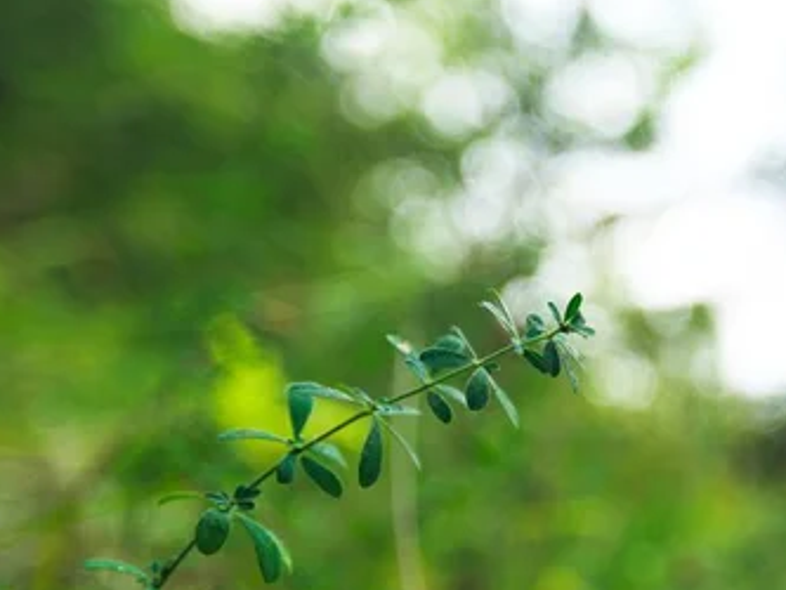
### Next, the distance between the leaf pair seen at <256, 532> and the sprig of leaves seen at <324, 477>. I need it in inches.
0.7

### What's the depth to the curved stem seen at <175, 567> (inches)?
15.9

### distance camera the sprig of leaves
I need it in inches.
15.1

### How far into the scene is the leaf pair seen at <256, 532>, counting from the camera (inches)?
15.0

